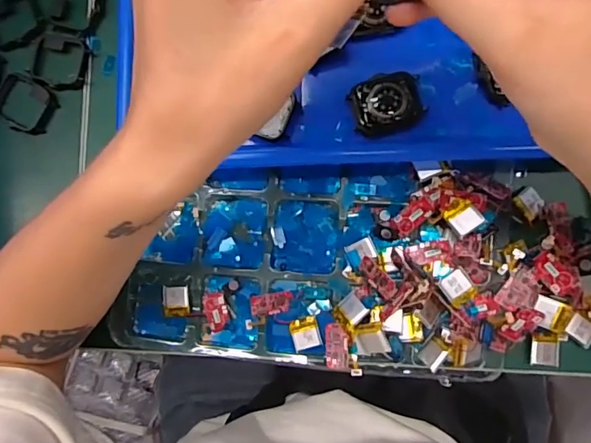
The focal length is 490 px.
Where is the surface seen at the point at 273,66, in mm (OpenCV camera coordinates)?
(-7, -49, 158)

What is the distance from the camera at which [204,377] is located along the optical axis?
51.3 cm

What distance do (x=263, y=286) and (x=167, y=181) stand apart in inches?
6.46

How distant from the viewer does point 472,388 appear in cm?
42.1

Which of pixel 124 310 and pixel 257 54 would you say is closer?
pixel 257 54

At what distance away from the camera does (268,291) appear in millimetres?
332

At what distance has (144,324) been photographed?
1.136ft

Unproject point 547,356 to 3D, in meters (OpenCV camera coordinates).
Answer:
(0.162, 0.087, 0.318)

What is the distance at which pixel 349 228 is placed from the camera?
0.332 metres

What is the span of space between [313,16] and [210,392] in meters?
0.448

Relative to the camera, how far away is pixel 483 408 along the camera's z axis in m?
0.418

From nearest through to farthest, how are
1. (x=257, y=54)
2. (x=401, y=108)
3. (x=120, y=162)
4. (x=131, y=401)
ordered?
(x=257, y=54) → (x=120, y=162) → (x=401, y=108) → (x=131, y=401)

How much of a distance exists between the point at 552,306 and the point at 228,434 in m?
0.235

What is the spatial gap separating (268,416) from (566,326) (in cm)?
22.8

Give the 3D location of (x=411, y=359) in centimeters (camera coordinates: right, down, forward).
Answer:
(7.5, 9.0, 31.8)

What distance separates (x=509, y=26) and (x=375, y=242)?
0.613 ft

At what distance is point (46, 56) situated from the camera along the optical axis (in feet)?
1.214

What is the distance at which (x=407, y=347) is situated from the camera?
318mm

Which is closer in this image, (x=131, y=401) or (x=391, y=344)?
(x=391, y=344)

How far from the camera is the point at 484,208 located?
1.017 ft

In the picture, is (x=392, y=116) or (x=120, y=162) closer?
(x=120, y=162)

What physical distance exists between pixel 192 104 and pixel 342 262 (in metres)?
0.191

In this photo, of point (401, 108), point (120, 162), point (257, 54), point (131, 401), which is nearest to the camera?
point (257, 54)
